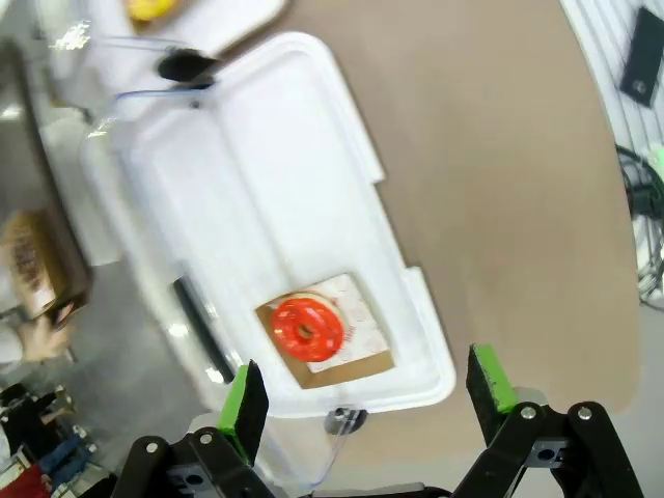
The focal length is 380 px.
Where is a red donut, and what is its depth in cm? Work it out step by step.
Pixel: (307, 326)
Edge pixels: (282, 302), (334, 353)
Apparent span = sqrt((334 - 282)^2 + (353 - 302)^2) = 73 px
Actual span ≈ 8.7 cm
Depth = focal length * actual span / apparent span = 380 * 8.7 / 73 = 45.3 cm
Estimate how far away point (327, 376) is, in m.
0.47
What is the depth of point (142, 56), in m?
0.41
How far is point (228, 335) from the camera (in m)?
0.52
